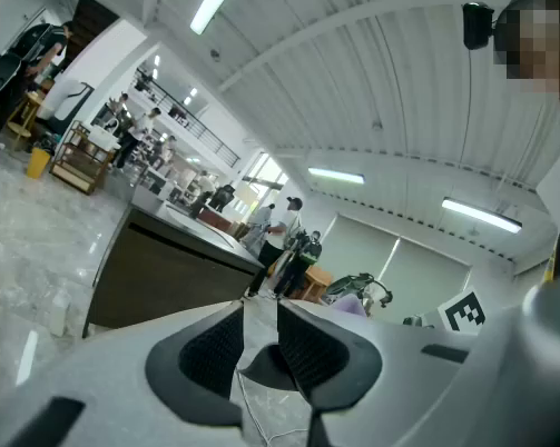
Relative to the surface at (x=405, y=154), how far back does the surface at (x=337, y=220) sit? I need it in centimetres. A rough figure will do. -> 262 centimetres, approximately.
Checking: how far is the surface at (x=325, y=249) from my camera right now? I need it in centimetres. A rough figure will do. -> About 449 centimetres from the camera.
What's the distance to the surface at (x=133, y=237) from the camera position? I need it in centimetres. A rough figure will do. -> The depth is 49 centimetres.
Please tell me the depth of the surface at (x=414, y=246) as seen from the camera. I need it in centimetres. A rough figure will do. -> Around 327 centimetres.
What distance is the surface at (x=219, y=69) from the camera at? I need it in centimetres. A rough figure will do. -> Close to 218 centimetres.
the camera and the surface at (x=295, y=107) more than 100 centimetres apart? True or false? -> True.
How far from the surface at (x=133, y=237) is the surface at (x=405, y=154)? I need it in centimetres. A rough figure will do. -> About 294 centimetres, straight-line.
